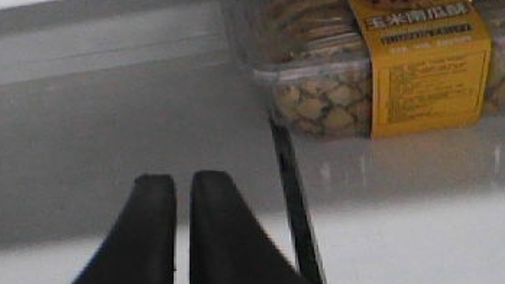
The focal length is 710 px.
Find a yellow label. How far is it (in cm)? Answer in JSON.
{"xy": [411, 34], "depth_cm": 45.8}
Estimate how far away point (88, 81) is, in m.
0.648
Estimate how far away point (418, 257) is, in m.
0.431
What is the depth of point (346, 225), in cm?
46.0
